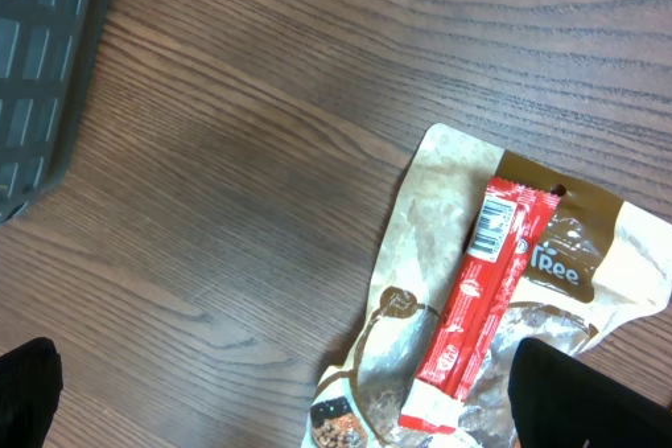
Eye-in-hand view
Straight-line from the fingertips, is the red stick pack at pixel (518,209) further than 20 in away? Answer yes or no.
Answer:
No.
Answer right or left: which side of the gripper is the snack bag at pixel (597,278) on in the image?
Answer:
Right.
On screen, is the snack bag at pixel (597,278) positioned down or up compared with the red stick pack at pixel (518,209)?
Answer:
Down.
